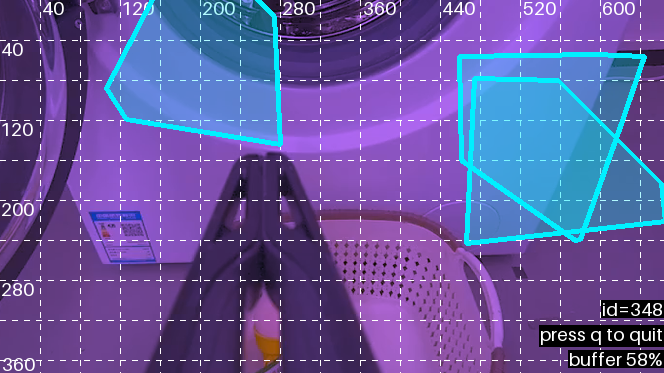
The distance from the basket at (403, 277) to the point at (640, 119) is 27.3 inches.
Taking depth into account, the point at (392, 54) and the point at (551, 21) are 5.9 inches apart.
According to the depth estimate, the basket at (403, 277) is 25.2 inches from the camera.
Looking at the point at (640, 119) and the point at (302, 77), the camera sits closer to the point at (302, 77).
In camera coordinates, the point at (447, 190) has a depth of 23.8 inches.
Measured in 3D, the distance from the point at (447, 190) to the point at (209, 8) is 14.0 inches.
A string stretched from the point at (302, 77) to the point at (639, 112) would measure 33.3 inches.
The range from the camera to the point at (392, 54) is 19.1 inches.
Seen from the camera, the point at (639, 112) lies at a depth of 40.3 inches.
